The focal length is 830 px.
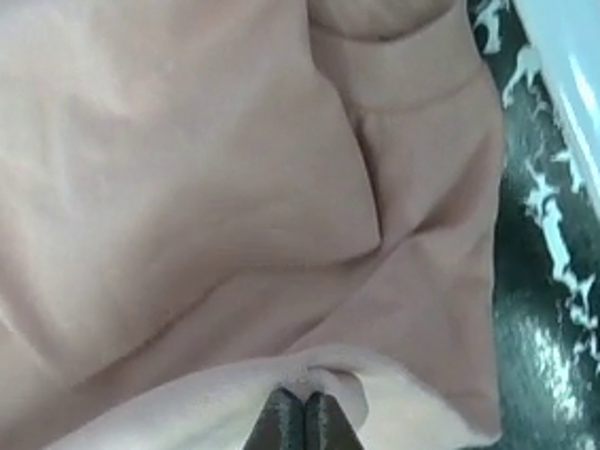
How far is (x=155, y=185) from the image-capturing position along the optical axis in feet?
0.950

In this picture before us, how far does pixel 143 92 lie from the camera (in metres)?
0.290

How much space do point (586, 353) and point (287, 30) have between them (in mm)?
159

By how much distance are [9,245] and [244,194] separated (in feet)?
0.313

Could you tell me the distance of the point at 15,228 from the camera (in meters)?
0.312

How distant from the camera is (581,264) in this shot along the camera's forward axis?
0.975 ft

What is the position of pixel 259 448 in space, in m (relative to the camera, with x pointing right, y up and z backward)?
(-0.006, -0.031, -0.114)

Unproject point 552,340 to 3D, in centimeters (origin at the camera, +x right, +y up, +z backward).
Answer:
(9.4, -4.3, -30.5)

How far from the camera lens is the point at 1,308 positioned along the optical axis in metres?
0.319

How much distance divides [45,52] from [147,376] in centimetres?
12.8

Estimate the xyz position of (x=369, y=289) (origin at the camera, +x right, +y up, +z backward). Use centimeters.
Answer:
(2.5, -2.3, -29.1)

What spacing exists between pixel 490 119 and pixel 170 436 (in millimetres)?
146

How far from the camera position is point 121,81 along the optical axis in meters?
0.292

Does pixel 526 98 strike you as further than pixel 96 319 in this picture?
No

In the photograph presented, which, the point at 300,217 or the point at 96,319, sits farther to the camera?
the point at 96,319

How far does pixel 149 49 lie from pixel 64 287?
9.3 cm

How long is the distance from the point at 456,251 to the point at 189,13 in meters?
0.120

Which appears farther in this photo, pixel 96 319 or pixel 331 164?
pixel 96 319

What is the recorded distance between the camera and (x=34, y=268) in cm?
31.2

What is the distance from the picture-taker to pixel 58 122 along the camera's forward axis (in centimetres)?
30.3

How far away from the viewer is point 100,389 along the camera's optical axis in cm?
33.6
